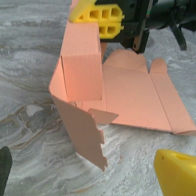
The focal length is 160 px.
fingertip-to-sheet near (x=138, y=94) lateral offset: 10.1 centimeters to the right
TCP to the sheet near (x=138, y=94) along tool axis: 19.0 centimeters
